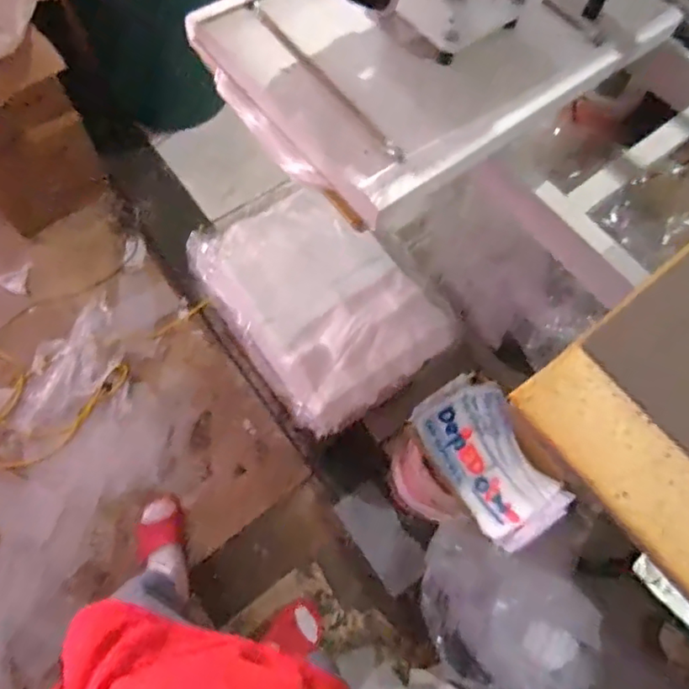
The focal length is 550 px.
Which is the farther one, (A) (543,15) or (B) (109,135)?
(B) (109,135)

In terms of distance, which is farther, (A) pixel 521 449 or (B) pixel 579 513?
(B) pixel 579 513

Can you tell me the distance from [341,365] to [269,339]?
5.90 inches

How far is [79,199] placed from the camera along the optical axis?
1.71 metres

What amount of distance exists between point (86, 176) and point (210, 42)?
1.15 meters

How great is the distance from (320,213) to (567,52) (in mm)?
526

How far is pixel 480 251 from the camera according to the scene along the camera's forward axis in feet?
4.37

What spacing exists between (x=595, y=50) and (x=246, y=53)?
48.8 cm

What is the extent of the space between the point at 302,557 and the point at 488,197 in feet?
3.27

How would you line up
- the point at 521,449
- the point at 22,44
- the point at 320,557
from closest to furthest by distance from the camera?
the point at 521,449, the point at 22,44, the point at 320,557

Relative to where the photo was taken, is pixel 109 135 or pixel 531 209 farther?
pixel 109 135

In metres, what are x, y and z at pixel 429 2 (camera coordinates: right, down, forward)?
(0.119, -0.480, 0.747)

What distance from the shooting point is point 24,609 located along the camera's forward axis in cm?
134.0

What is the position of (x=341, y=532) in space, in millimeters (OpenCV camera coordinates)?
(-9, 469, 1426)

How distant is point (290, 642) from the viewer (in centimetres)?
134.8

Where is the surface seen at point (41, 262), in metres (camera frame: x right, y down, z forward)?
(-0.963, -0.261, 1.703)

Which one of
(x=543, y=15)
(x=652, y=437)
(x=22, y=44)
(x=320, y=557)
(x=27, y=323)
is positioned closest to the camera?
(x=652, y=437)

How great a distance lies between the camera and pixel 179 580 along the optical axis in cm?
135.6

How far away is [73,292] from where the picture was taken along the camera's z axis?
165.9cm

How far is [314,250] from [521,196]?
500mm

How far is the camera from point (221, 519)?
4.816ft

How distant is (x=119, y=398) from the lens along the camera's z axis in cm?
151.2

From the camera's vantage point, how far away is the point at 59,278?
1690mm
